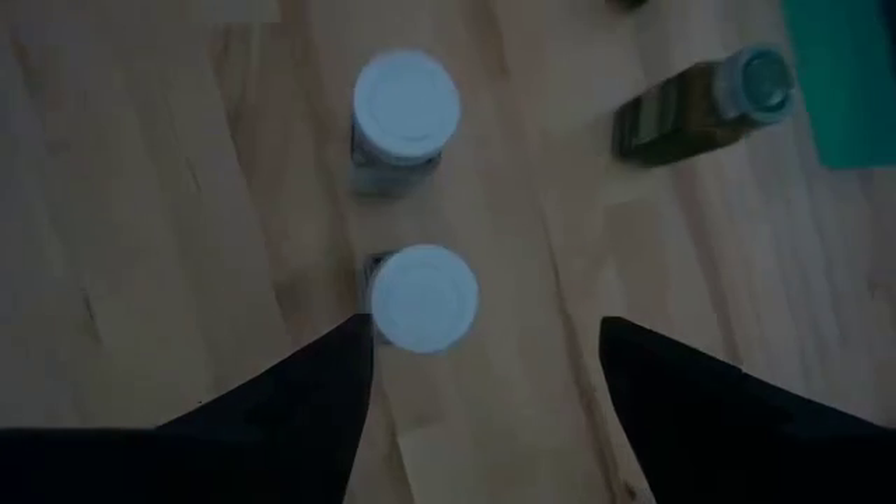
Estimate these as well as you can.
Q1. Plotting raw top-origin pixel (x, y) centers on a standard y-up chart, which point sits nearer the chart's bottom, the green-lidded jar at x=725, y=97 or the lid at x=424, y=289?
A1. the green-lidded jar

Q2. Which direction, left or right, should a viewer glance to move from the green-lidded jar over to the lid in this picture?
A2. left

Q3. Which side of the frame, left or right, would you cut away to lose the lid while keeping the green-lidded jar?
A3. left

